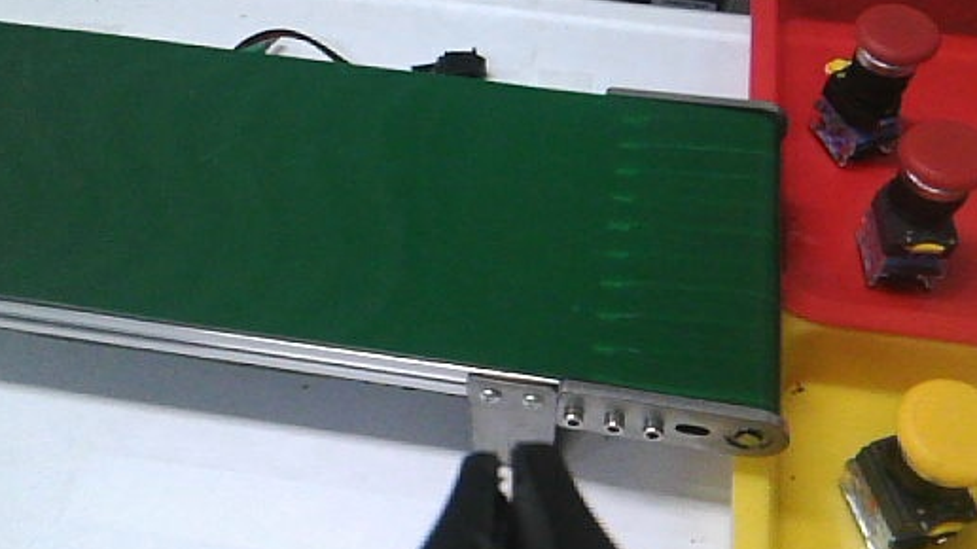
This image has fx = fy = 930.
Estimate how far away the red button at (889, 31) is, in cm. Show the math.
True span ≈ 3.6 cm
Endpoints: (859, 16), (932, 52)
Span in the image = √((932 - 859)² + (52 - 16)²) = 81 px
Distance from the camera = focal length × true span / span in the image = 930 × 3.6 / 81 = 41.3 cm
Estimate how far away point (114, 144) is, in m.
0.397
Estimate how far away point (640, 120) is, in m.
0.403
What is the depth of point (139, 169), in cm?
38.9
